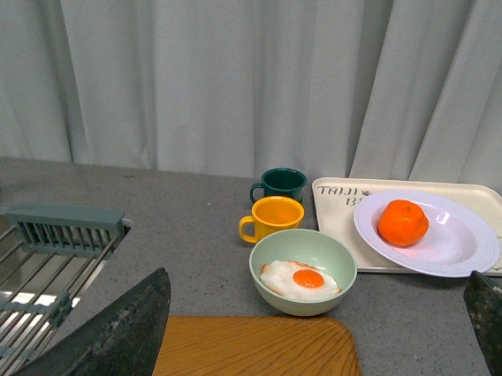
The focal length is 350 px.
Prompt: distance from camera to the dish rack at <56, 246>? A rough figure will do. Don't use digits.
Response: Twenty-four inches

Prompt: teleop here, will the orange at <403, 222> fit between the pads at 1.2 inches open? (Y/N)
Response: N

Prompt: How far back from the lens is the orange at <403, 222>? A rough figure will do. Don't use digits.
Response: Twenty-one inches

